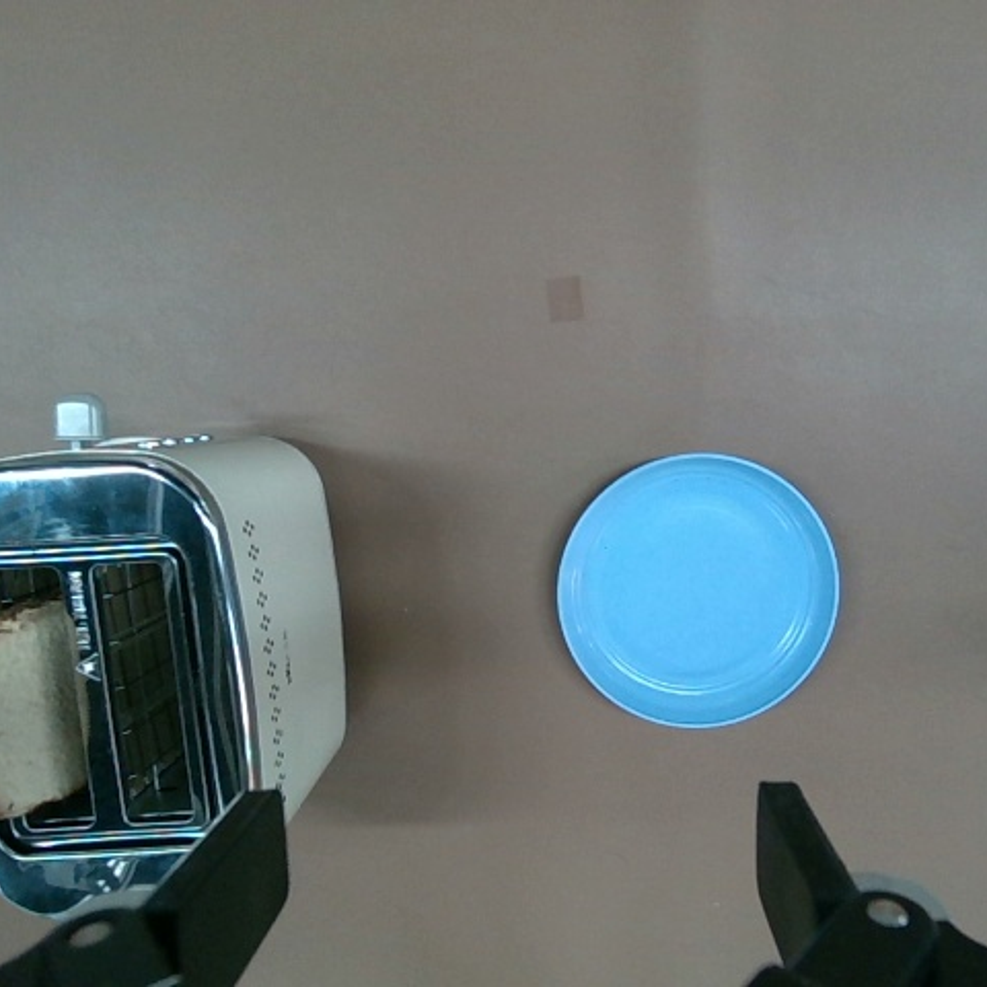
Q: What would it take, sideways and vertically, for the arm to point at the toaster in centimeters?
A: left 18.4 cm; up 1.9 cm
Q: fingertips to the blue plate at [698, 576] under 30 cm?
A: no
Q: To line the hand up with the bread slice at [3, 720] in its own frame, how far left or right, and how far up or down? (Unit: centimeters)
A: left 26.6 cm; down 6.1 cm
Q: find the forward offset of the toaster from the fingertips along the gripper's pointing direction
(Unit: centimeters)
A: 23.0 cm
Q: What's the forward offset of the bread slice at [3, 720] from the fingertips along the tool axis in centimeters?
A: 20.9 cm
